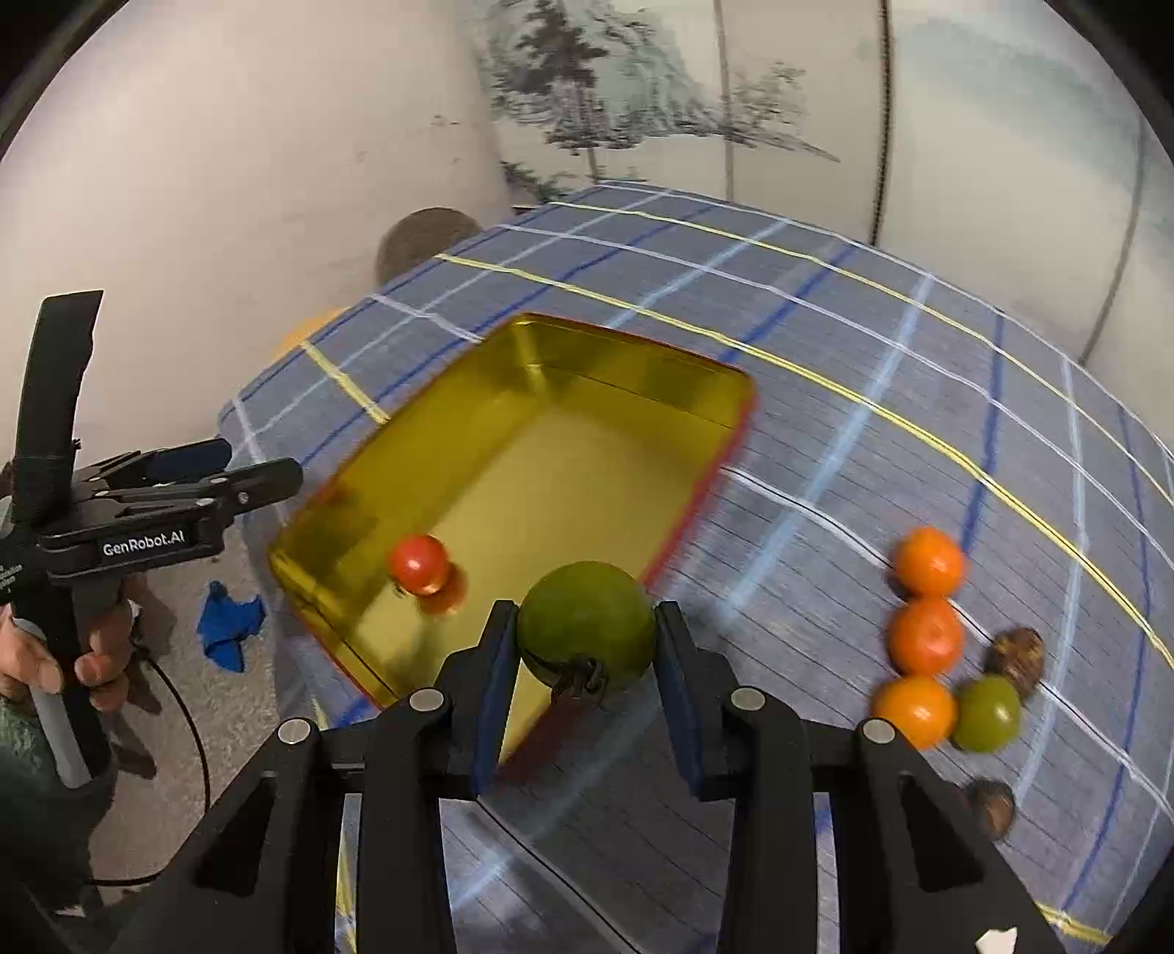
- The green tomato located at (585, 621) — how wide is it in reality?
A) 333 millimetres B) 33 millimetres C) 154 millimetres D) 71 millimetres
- B)
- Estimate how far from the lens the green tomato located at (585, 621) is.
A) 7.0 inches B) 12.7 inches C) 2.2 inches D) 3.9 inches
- D)
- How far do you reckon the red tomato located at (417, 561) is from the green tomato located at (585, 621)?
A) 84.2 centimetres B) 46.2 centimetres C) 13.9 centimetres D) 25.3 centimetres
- C)
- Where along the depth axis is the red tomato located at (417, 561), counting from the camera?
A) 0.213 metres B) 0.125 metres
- A)
